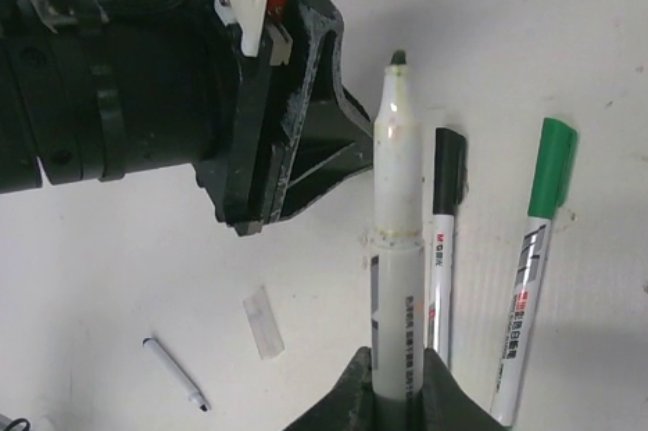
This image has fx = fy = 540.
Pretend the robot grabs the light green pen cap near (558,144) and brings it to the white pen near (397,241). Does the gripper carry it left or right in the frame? left
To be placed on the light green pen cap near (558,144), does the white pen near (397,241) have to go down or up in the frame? up
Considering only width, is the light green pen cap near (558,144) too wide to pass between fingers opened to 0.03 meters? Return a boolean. false
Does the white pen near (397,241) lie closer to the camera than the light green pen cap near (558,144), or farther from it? closer
